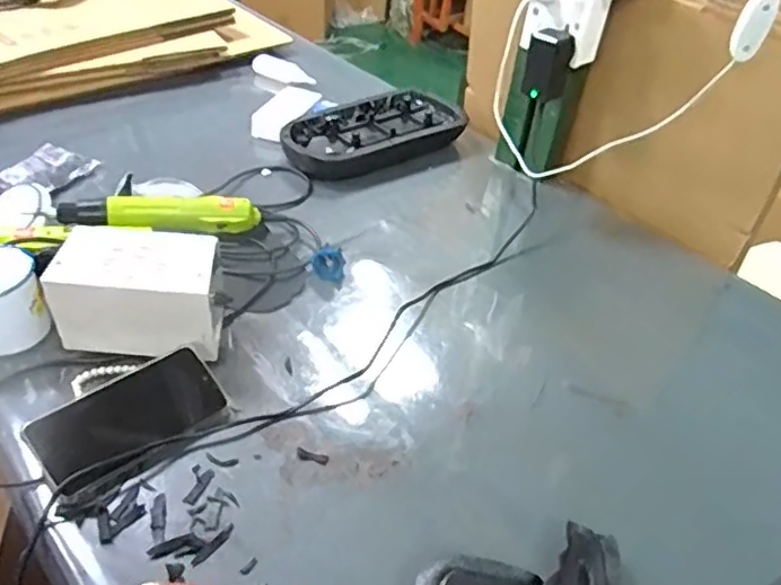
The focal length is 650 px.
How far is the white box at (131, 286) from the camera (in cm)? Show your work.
Opposite edges: (39, 281), (220, 281)
Physical size ≈ 18.4 cm
Size in the image = 220 - 39 = 181 px
Depth = focal length · physical size / size in the image = 650 · 18.4 / 181 = 66.1 cm
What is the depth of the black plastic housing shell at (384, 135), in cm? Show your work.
Opposite edges: (289, 161), (462, 110)
Physical size ≈ 27.5 cm
Size in the image = √((462 - 289)² + (161 - 110)²) = 180 px
Depth = focal length · physical size / size in the image = 650 · 27.5 / 180 = 99.3 cm
